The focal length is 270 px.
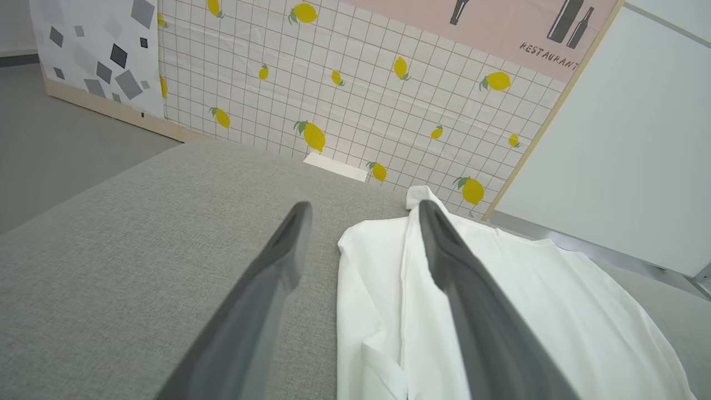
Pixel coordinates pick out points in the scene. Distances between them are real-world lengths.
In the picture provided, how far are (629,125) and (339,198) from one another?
3.705 feet

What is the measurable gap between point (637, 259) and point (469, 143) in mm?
1037

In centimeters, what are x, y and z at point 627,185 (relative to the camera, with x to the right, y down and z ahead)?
(104.6, -1.8, 100.3)

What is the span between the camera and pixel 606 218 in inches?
42.52

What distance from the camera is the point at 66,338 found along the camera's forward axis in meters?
0.170

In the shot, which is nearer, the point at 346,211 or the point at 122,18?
the point at 346,211

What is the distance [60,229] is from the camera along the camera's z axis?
9.36 inches

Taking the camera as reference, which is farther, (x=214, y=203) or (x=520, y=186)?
(x=520, y=186)

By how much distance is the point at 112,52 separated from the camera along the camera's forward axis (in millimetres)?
898

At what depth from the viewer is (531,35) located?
2.295 feet

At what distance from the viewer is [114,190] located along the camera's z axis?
11.68 inches

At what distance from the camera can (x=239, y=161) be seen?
402 millimetres

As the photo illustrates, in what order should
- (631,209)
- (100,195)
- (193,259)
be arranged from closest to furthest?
(193,259)
(100,195)
(631,209)

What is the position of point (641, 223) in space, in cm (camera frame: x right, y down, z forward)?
(117.6, 13.7, 106.5)

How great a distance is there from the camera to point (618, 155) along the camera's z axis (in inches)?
37.80

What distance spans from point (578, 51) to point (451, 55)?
0.325m

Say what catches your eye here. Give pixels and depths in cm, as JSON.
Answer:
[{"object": "garment", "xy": [549, 302], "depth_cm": 31.9}]

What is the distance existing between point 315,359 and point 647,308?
1.618 feet
